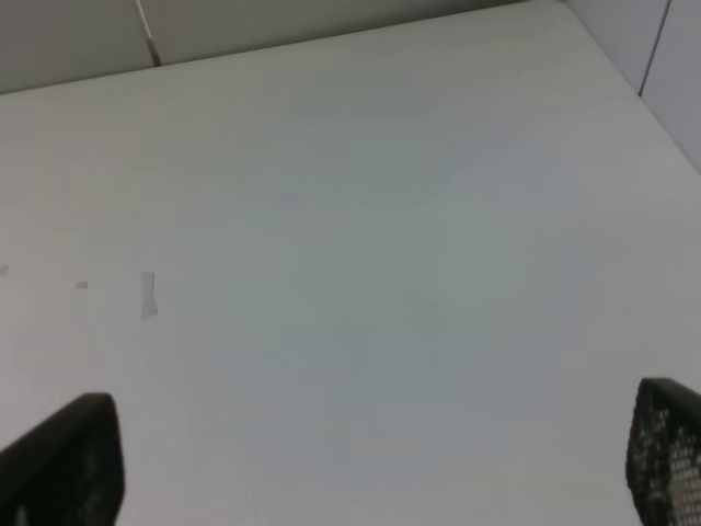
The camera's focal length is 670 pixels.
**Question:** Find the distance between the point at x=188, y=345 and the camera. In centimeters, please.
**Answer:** Estimated at 44.6 centimeters.

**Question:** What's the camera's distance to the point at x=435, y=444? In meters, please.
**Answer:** 0.393 meters or so.

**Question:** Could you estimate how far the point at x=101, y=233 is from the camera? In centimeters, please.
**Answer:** 51.4 centimeters, roughly.

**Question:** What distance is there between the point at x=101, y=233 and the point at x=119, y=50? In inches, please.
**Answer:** It comes to 8.5 inches.

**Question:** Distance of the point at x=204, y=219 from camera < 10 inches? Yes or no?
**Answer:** no

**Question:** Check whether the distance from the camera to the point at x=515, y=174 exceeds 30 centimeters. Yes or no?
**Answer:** yes

